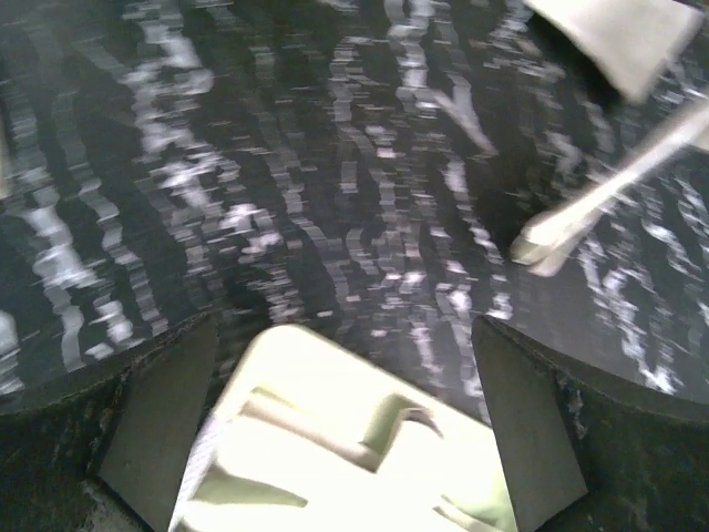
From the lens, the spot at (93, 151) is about 31.6 centimeters away.
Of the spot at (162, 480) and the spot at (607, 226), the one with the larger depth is the spot at (607, 226).
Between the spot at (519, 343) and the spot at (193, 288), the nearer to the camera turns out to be the spot at (519, 343).
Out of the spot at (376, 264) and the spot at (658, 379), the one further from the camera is the spot at (658, 379).
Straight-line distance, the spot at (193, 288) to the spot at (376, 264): 14.7 centimeters.
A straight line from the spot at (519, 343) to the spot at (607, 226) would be 39.0 centimeters long.
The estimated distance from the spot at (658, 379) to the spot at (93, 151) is 55.4 centimeters.
